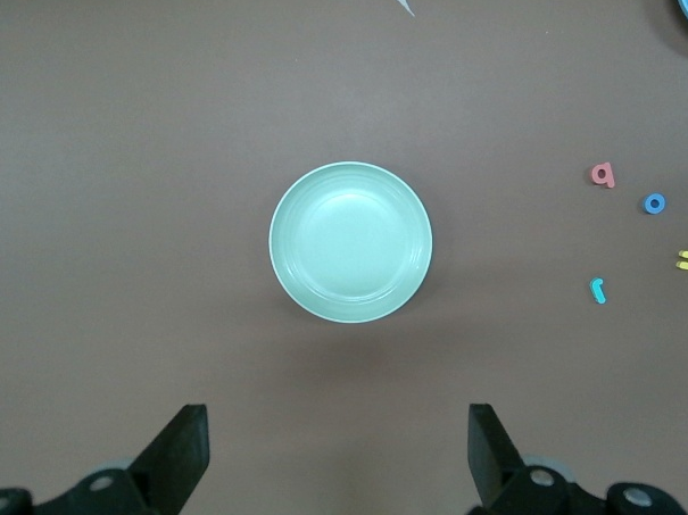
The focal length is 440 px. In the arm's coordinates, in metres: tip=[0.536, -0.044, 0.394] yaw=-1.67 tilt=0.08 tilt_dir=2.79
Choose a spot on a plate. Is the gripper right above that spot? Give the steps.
Plate: pixel (349, 241)
Where the gripper would land: (365, 245)
Offset right in the image: about -0.020 m
Offset up in the image: about 0.005 m
Image right, in the arm's axes = (cos(yaw), sin(yaw)) = (cos(-1.67), sin(-1.67)) = (-0.099, -0.995)
Image up, in the arm's axes = (-sin(yaw), cos(yaw)) = (0.995, -0.099)
Move = offset right * image right + offset up * image up = -0.020 * (-0.099, -0.995) + 0.005 * (0.995, -0.099) = (0.007, 0.019) m
Goal = tip + move = (0.536, -0.044) + (0.007, 0.019) = (0.543, -0.025) m
Distance to move = sqrt(0.007^2 + 0.019^2) = 0.02025 m
Lined up (within 0.02 m)? 0.02025 >= 0.02, so no
